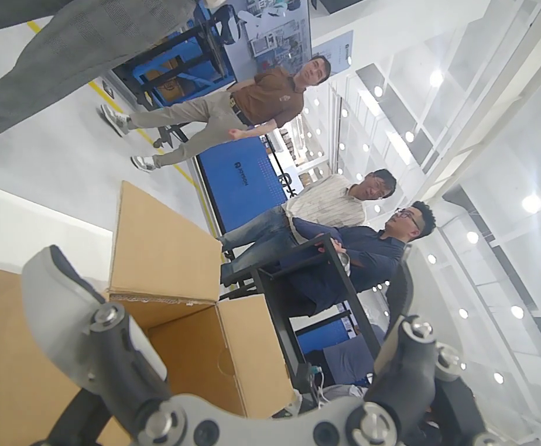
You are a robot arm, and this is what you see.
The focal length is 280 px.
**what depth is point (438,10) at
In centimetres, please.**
346.2 centimetres

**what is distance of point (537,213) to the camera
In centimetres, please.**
435.0 centimetres

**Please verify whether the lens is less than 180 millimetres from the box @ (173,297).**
no

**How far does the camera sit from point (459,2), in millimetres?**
3437 millimetres

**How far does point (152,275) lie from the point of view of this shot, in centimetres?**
32.6 centimetres

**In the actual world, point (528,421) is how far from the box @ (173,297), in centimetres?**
743.9 centimetres

